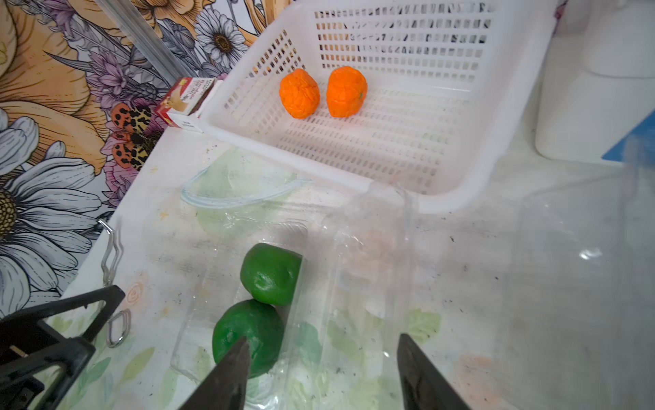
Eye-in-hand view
In OpenGL-style texture coordinates with v = 0 at the bottom of the image, which has the smaller v, the green fruit at (251, 319) or the orange fruit at (299, 87)?
[1] the green fruit [2] the orange fruit
=> 1
Taking image rows numbered from the top, is the row of the orange fruit at (299, 87) minus the row of the green fruit at (251, 319) negative or positive?
[1] positive [2] negative
=> 2
